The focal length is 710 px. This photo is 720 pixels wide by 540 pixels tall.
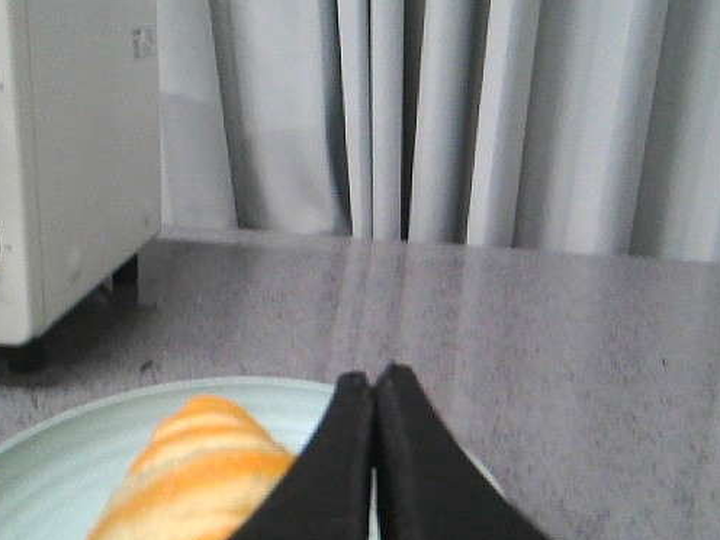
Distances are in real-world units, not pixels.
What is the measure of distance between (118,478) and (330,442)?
0.239m

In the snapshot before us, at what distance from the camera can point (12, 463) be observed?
278 millimetres

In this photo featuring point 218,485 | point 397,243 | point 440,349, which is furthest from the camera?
point 397,243

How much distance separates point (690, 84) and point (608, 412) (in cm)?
41.6

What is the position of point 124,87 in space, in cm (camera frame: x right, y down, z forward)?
(-14.6, -11.3, 44.3)

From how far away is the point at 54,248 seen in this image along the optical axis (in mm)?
372

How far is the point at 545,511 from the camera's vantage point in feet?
0.988

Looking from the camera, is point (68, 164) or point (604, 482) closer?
point (604, 482)

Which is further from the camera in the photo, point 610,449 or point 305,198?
point 305,198

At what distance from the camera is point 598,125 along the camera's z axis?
2.181ft

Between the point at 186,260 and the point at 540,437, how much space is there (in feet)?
1.105

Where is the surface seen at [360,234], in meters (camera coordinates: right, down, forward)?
(0.001, -0.035, 0.690)

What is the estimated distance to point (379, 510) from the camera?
0.094m

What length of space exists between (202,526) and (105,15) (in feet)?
1.010

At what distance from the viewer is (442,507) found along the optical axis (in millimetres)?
75

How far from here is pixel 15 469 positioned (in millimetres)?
279

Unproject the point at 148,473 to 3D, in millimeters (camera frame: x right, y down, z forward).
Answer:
(-70, 67, 243)

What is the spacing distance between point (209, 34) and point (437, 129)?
0.230 metres

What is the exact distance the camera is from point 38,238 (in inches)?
14.04

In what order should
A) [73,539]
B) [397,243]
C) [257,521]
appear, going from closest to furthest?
1. [257,521]
2. [73,539]
3. [397,243]

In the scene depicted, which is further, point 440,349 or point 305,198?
point 305,198

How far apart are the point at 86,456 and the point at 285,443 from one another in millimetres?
82

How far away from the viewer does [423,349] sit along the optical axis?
449 mm
